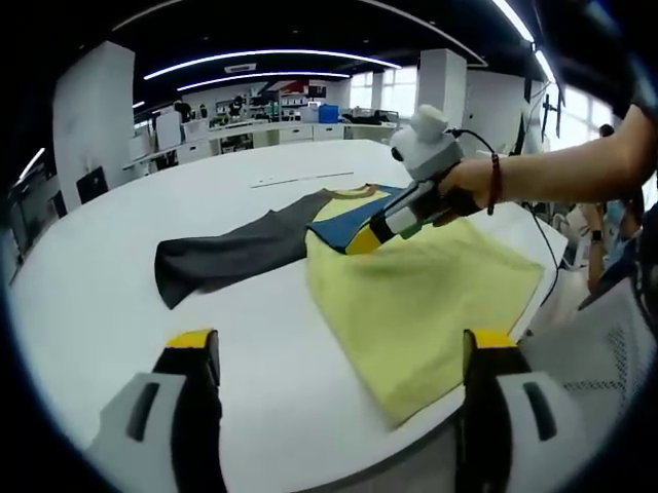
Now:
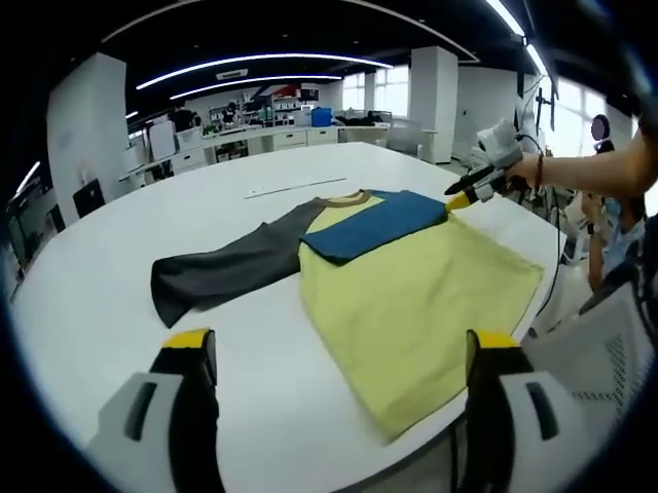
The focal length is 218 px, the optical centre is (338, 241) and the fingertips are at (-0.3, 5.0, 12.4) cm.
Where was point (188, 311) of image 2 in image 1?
[192, 292]
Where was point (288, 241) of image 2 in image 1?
[295, 228]
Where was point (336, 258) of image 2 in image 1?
[342, 247]
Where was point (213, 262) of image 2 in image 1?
[219, 245]
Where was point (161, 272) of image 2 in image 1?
[166, 254]
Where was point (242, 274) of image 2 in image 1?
[248, 258]
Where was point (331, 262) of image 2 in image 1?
[337, 250]
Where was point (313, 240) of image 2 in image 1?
[319, 229]
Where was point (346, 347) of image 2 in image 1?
[352, 333]
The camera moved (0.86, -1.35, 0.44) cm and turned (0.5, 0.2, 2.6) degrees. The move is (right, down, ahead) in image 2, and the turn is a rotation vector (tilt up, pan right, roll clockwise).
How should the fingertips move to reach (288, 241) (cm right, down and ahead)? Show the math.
Match in image 1: (295, 228)
Lens distortion: small
With the camera's turn undone = (295, 228) rotated by (-0.5, -0.2, -2.6) degrees = (294, 232)
Parallax in y = 232 - 241 = -9 px, too small to triangulate
Estimated depth ~ 34.1 cm
Right of the camera ~ -8.1 cm
Down from the camera ~ 0.1 cm
From the fingertips = (right, down, depth) - fingertips = (-8.1, 0.1, 34.1) - (-0.3, 5.0, 12.4) = (-7.8, -4.9, 21.7) cm
Would closing now pinch that exact spot? no
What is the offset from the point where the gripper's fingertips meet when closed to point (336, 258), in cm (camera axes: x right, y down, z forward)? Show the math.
Match in image 1: (342, 247)
Lens distortion: small
With the camera's turn undone = (342, 247) rotated by (-0.5, -0.2, -2.6) degrees = (342, 249)
Parallax in y = 249 - 258 = -9 px, too small to triangulate
Estimated depth ~ 30.3 cm
Right of the camera = (x - centre x) * depth / focal length = (336 - 338) * 30.3 / 218 = -0.3 cm
Down from the camera = (y - centre y) * depth / focal length = (258 - 241) * 30.3 / 218 = 2.4 cm
From the fingertips = (right, down, depth) - fingertips = (-0.3, 2.4, 30.3) - (-0.3, 5.0, 12.4) = (0.0, -2.6, 17.9) cm
Would closing now pinch that exact spot? no
